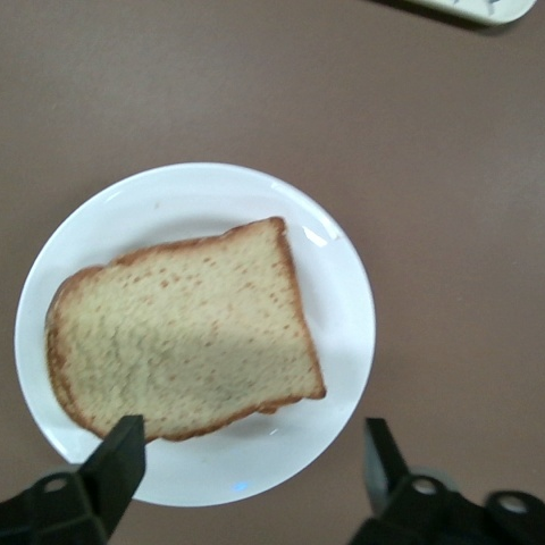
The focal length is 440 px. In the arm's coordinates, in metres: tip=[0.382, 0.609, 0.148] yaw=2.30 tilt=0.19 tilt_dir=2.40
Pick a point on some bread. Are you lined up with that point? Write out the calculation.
Bread: pixel (182, 341)
Going straight down, the gripper lands at: (235, 361)
Offset right in the image ≈ -0.030 m
Offset up in the image ≈ 0.013 m
Image right, in the arm's axes = (cos(yaw), sin(yaw)) = (cos(2.30), sin(2.30)) = (-0.666, 0.746)
Image up, in the arm's axes = (-sin(yaw), cos(yaw)) = (-0.746, -0.666)
Move = offset right * image right + offset up * image up = -0.030 * (-0.666, 0.746) + 0.013 * (-0.746, -0.666) = (0.010, -0.031) m
Target = tip + move = (0.382, 0.609) + (0.010, -0.031) = (0.392, 0.578) m
Distance to move = sqrt(0.010^2 + (-0.031)^2) = 0.033 m
Lined up (within 0.02 m)? 0.033 >= 0.02, so no
